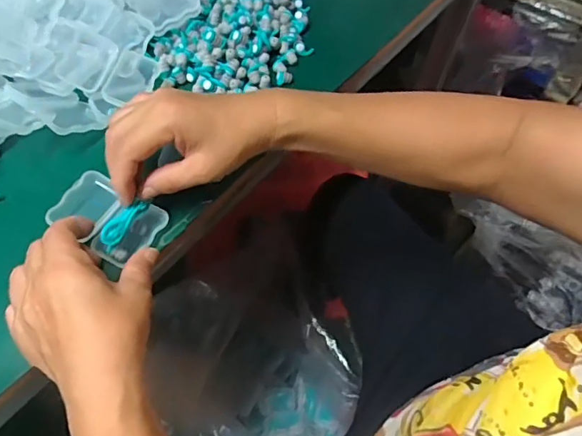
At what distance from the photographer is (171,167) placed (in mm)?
340

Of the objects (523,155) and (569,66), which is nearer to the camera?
(523,155)

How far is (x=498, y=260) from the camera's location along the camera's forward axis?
0.869 metres

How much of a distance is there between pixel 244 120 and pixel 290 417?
0.531 m

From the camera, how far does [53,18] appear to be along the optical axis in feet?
1.401

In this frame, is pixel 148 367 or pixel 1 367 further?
pixel 148 367

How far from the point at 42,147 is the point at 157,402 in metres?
0.439

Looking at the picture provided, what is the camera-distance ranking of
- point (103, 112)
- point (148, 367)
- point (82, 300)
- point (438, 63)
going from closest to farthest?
point (82, 300) < point (103, 112) < point (148, 367) < point (438, 63)

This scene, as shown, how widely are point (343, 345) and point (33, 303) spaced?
43.4 cm

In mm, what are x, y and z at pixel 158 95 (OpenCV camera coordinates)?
(-88, -81, 324)

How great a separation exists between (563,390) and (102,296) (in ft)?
0.840

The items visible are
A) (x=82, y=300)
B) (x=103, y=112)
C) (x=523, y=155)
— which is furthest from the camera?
(x=103, y=112)

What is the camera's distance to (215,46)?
1.496 ft

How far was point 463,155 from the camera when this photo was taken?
0.367m

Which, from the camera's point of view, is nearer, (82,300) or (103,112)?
(82,300)

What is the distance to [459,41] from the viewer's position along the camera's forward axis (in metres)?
0.863

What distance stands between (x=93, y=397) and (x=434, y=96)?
30.7 centimetres

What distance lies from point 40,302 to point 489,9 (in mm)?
798

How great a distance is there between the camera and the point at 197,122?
320 millimetres

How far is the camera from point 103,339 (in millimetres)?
266

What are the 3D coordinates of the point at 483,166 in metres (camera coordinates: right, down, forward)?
(0.137, -0.037, 0.368)

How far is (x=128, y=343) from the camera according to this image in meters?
0.271

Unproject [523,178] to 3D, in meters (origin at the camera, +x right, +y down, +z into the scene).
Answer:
(0.159, -0.027, 0.355)
